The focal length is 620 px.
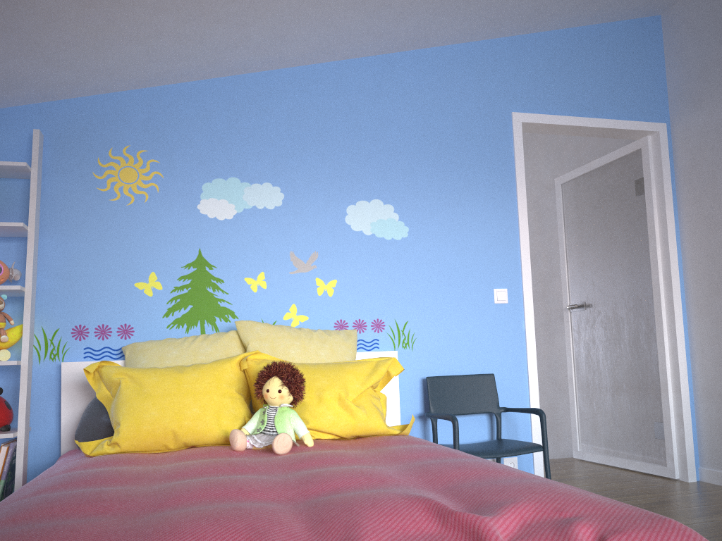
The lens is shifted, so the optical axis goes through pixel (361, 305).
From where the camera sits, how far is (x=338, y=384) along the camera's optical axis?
94.0 inches

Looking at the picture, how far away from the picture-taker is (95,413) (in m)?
2.48

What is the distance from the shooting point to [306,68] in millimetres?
3235

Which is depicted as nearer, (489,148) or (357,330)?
(357,330)

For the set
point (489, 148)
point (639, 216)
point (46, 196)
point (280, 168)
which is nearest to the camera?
point (46, 196)

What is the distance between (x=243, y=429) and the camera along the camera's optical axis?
2.26 m

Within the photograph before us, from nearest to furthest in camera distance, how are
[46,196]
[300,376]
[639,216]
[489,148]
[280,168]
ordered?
[300,376] < [46,196] < [280,168] < [489,148] < [639,216]

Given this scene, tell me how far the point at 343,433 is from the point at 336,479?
80cm

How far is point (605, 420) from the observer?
13.8 feet

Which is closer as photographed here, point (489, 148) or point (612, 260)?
point (489, 148)

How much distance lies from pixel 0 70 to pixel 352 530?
2.43 meters

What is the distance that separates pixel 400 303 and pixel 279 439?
133 cm

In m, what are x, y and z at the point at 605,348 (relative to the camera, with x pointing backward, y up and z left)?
(-4.20, -0.29, -1.64)

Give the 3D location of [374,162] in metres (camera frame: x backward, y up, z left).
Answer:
(-3.28, 0.75, -0.07)

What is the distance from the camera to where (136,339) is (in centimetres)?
289

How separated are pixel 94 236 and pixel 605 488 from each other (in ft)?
9.83

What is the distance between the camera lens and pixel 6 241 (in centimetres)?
279

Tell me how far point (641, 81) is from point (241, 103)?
2.41 m

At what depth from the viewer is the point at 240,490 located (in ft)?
4.83

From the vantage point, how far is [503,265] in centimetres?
342

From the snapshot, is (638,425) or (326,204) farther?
(638,425)

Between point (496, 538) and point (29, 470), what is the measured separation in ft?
7.83

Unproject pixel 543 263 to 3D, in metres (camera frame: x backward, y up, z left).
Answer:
(-5.19, 0.35, -1.52)
